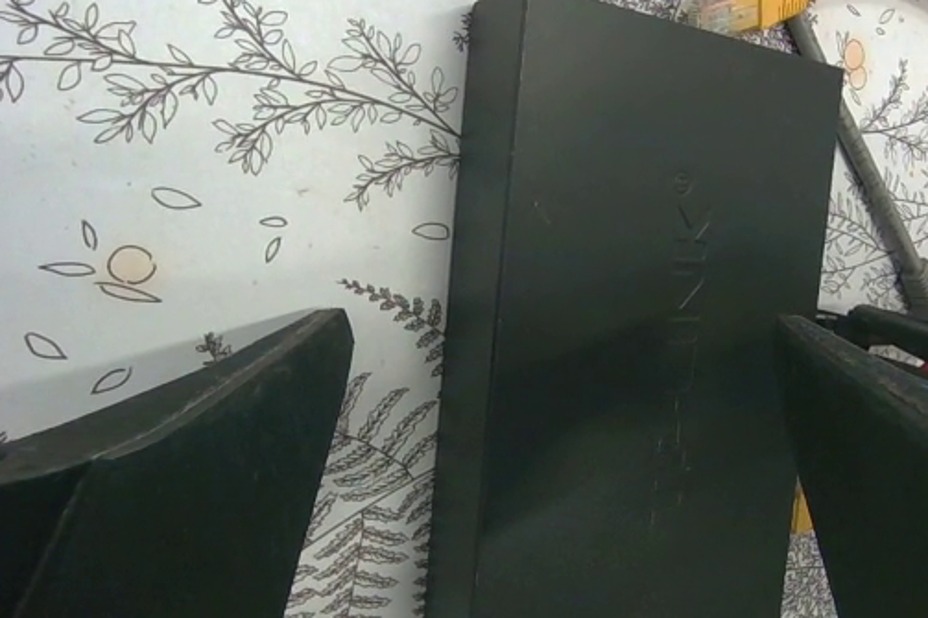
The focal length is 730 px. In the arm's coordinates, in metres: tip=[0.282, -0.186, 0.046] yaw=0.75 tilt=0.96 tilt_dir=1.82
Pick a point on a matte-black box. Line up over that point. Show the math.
Matte-black box: at (646, 161)
Where the gripper would land: (550, 328)
Error right in the image ≈ 0.024 m
Error up in the image ≈ 0.036 m
Image right, in the arm's axes = (cos(yaw), sin(yaw)) = (cos(0.75), sin(0.75)) = (0.732, 0.682)
Image up, in the arm's axes = (-sin(yaw), cos(yaw)) = (-0.682, 0.732)
Move = error right * image right + error up * image up = 0.024 * (0.732, 0.682) + 0.036 * (-0.682, 0.732) = (-0.007, 0.043) m
Target = tip + move = (0.282, -0.186) + (-0.007, 0.043) = (0.275, -0.143) m
Length of the move = sqrt((-0.007)^2 + 0.043^2) = 0.044 m
Lined up already (within 0.02 m)? 0.044 >= 0.02, so no
